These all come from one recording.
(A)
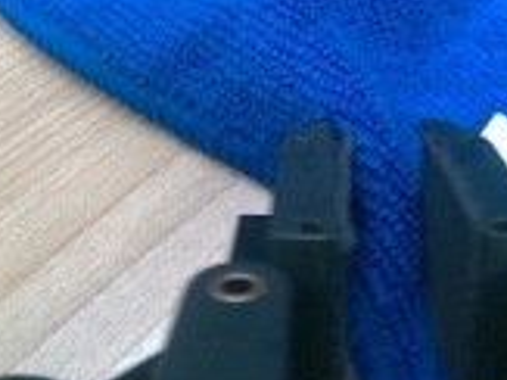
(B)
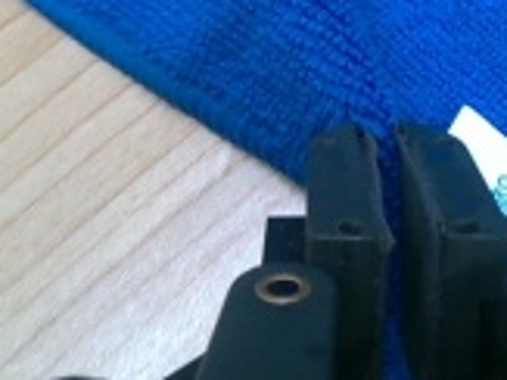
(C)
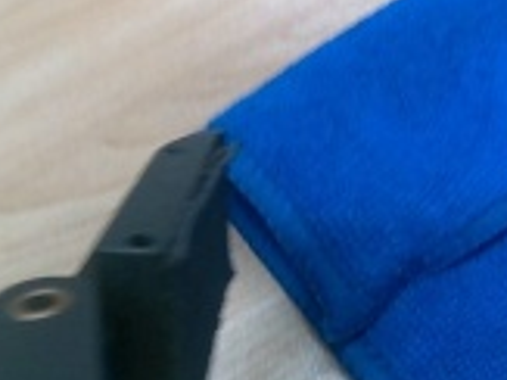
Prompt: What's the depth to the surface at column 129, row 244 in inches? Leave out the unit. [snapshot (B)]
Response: 4.7

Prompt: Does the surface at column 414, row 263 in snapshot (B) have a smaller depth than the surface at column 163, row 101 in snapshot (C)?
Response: Yes

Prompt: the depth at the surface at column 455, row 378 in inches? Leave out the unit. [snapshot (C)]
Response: 5.1

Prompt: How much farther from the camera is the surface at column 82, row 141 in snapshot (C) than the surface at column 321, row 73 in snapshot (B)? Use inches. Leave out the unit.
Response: 2.6

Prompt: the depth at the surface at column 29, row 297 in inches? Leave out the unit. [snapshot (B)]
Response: 4.7

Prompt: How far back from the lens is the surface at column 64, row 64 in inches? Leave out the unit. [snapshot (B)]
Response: 5.2

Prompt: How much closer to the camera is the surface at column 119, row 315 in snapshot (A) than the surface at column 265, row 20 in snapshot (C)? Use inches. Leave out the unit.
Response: 2.7

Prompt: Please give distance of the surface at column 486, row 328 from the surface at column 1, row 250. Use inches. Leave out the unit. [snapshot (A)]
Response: 3.2

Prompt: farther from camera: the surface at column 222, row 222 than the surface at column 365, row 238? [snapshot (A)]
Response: Yes

